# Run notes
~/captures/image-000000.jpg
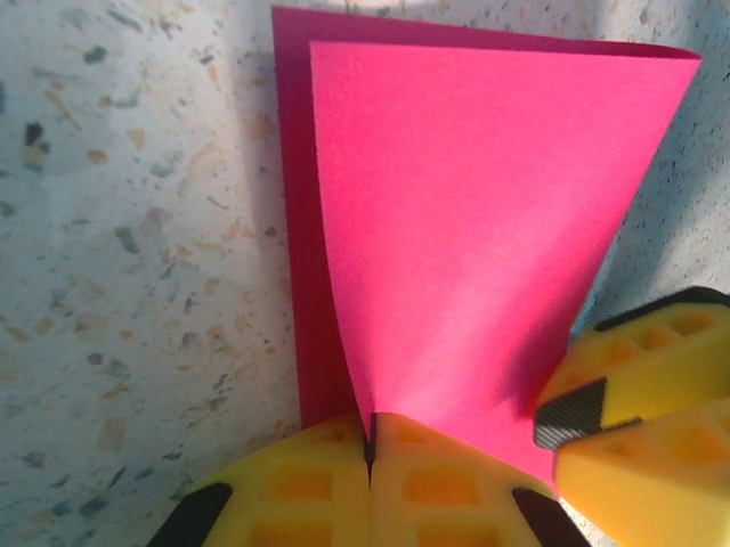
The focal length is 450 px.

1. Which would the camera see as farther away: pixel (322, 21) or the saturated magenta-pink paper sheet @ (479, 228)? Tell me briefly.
the saturated magenta-pink paper sheet @ (479, 228)
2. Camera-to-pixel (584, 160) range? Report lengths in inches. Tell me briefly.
Close to 3.9 in.
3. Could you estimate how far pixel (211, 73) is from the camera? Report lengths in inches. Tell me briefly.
I'd say 2.2 in.
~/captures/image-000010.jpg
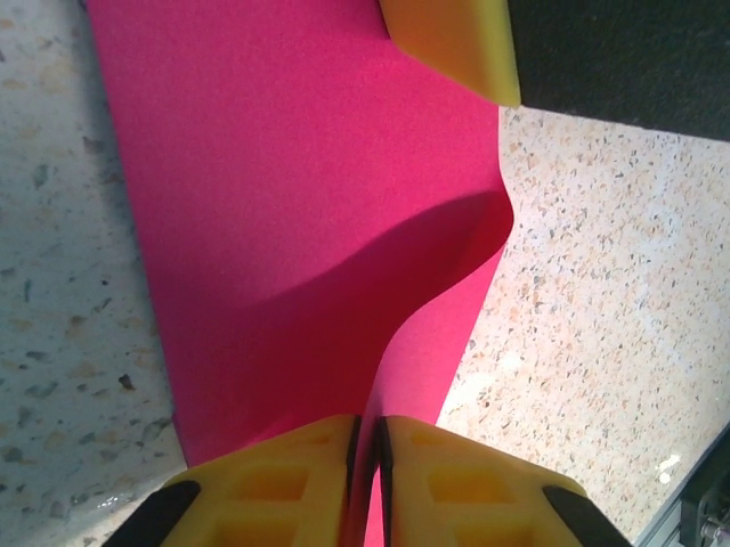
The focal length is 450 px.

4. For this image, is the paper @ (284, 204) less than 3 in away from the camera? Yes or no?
no
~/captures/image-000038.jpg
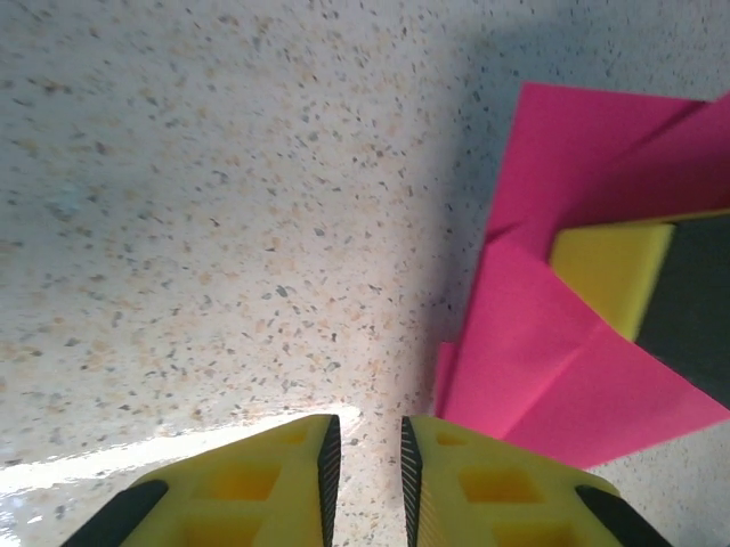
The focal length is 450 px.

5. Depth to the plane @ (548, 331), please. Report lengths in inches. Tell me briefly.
That's 6.5 in.
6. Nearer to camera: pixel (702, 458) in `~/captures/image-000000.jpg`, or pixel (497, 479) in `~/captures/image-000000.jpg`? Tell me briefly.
Pixel (497, 479) in `~/captures/image-000000.jpg` is the nearer one.
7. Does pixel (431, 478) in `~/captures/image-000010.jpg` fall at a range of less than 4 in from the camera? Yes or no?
yes
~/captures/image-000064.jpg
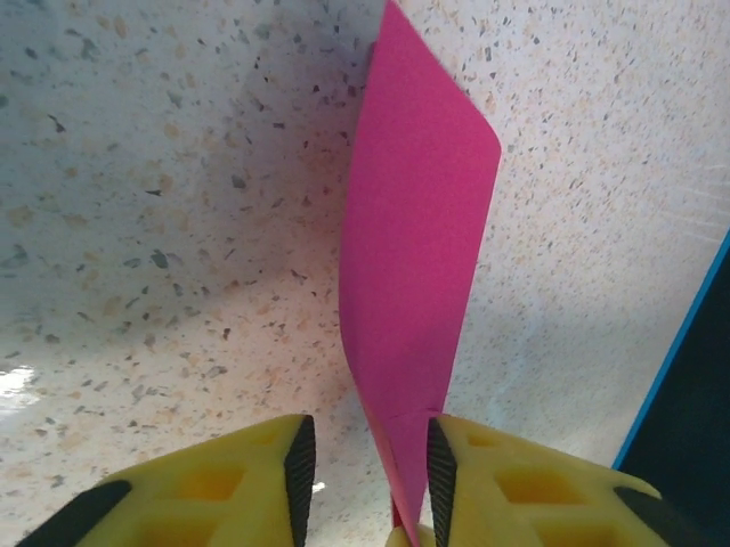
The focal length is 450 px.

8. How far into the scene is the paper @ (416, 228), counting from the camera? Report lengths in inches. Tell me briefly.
6.1 in.
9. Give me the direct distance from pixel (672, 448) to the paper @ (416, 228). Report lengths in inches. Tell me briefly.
23.9 in
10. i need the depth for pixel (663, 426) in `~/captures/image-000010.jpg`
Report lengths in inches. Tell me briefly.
About 9.5 in from the camera.
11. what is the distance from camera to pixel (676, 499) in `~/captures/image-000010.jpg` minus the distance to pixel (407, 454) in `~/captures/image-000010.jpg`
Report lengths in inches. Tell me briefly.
About 8.4 in further away.
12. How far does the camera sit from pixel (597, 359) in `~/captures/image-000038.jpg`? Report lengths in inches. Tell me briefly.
About 6.7 in.
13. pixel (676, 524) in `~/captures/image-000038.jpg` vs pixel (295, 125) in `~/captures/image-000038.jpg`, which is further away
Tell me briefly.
The more distant is pixel (676, 524) in `~/captures/image-000038.jpg`.
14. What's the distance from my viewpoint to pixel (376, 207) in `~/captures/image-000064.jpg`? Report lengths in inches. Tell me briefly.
5.5 in.
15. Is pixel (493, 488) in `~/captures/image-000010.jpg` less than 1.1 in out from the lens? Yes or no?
no
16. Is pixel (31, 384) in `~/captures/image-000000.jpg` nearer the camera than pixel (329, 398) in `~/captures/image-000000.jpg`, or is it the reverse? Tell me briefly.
Pixel (31, 384) in `~/captures/image-000000.jpg` is the nearer one.
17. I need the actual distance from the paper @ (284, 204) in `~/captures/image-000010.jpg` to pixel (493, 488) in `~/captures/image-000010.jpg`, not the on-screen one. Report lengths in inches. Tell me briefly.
That's roughly 2.5 in.
